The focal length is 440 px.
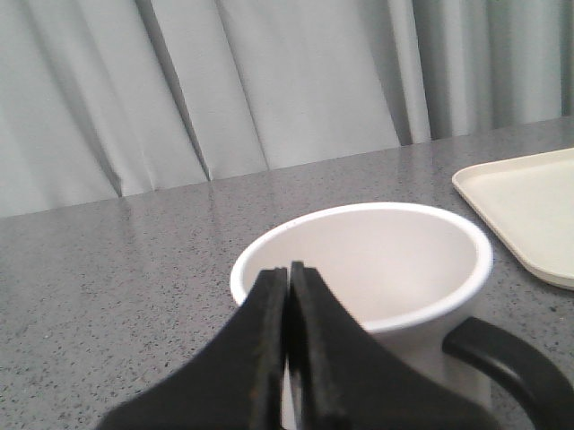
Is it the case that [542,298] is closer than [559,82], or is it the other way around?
[542,298]

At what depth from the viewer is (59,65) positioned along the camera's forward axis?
61.2 centimetres

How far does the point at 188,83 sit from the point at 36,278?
296 mm

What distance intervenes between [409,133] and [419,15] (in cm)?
15.6

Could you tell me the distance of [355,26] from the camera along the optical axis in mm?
567

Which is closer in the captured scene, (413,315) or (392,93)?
(413,315)

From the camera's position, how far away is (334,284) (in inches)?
8.45

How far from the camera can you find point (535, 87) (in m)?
0.590

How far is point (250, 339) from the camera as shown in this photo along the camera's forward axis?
0.261ft

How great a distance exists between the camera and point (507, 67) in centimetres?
60.8

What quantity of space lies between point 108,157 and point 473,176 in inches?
19.58

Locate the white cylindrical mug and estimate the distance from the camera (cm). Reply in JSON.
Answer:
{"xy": [376, 269], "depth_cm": 21.1}

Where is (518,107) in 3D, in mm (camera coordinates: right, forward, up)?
(319, 613, 122)

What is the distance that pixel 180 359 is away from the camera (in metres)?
0.269

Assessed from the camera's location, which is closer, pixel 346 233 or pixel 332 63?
pixel 346 233

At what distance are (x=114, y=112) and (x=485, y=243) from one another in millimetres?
582

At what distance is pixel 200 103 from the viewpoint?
595mm

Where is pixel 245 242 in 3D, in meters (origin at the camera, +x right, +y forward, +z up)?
(-0.040, 0.415, -0.045)
